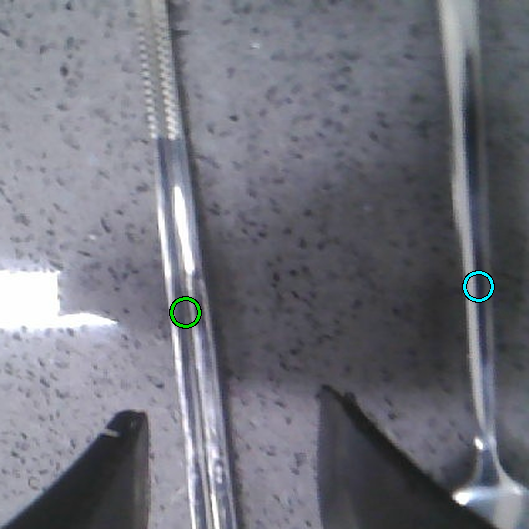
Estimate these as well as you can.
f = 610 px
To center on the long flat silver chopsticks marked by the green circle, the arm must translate left.
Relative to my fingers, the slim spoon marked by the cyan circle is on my right.
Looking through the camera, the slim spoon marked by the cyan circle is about 0.162 meters away.
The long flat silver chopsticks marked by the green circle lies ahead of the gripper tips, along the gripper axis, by 0.052 meters.
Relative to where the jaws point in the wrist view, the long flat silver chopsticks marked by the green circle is 0.007 meters up.
